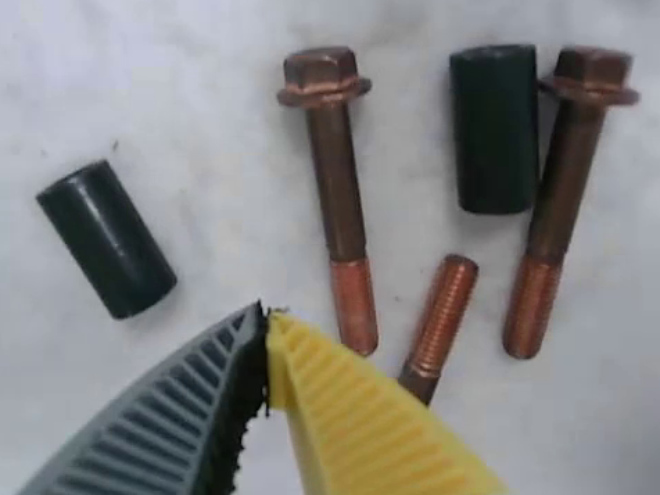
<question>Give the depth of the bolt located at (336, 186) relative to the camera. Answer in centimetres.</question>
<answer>14.7</answer>
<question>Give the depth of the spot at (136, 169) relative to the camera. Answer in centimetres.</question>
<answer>15.7</answer>
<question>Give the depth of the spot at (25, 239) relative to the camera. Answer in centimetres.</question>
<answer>16.6</answer>
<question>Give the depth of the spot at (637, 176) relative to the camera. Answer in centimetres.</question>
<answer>15.4</answer>
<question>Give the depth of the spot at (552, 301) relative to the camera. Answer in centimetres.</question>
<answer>16.0</answer>
